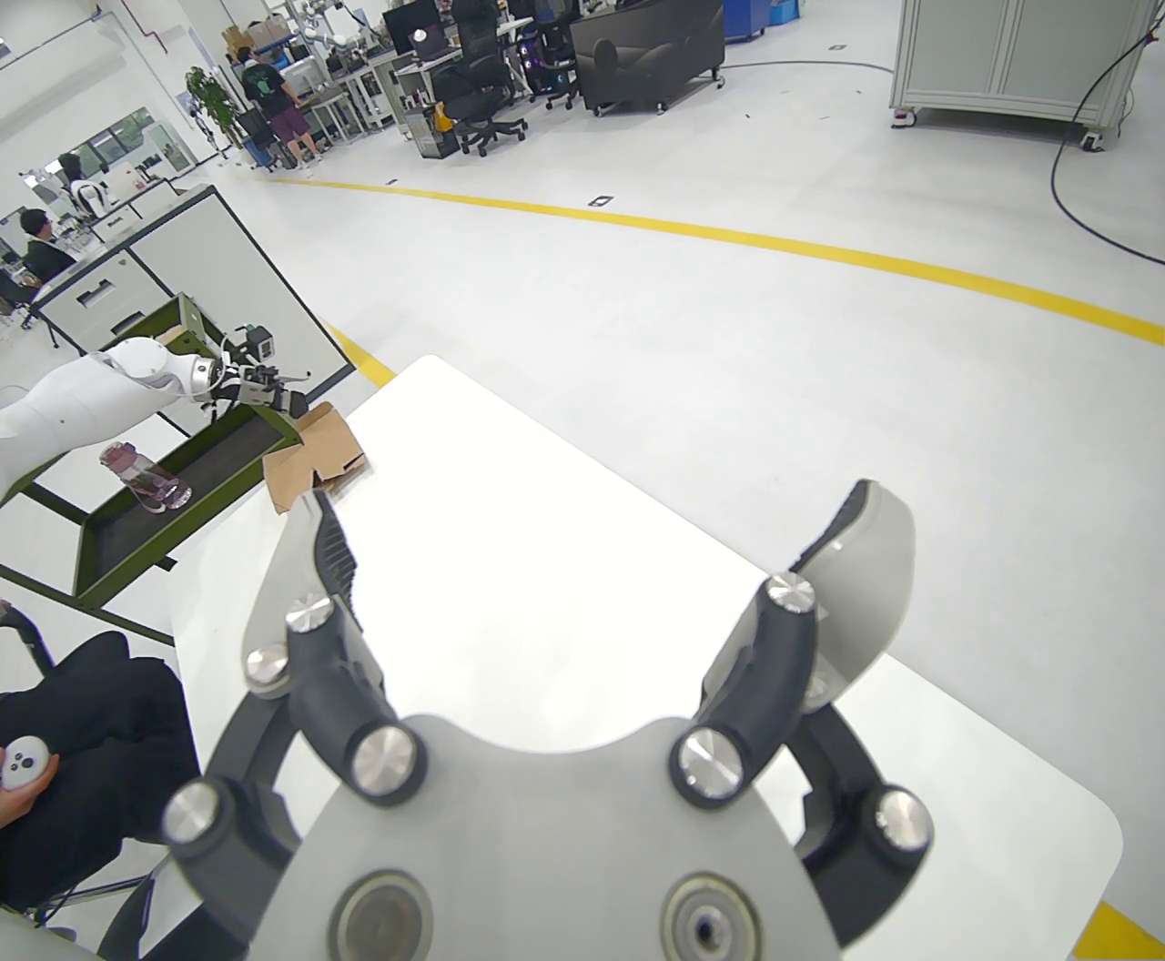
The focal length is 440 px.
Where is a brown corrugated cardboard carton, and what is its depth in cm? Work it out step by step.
Pixel: (329, 451)
Edges: (266, 479), (350, 429)
Span in pixels = sqrt((350 - 266)**2 + (479 - 429)**2) = 98 px
Real span ~ 16.2 cm
Depth = focal length * real span / span in pixels = 440 * 16.2 / 98 = 72.7 cm
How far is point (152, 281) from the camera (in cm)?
138.5
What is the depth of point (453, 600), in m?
0.510
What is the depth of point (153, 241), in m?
1.347
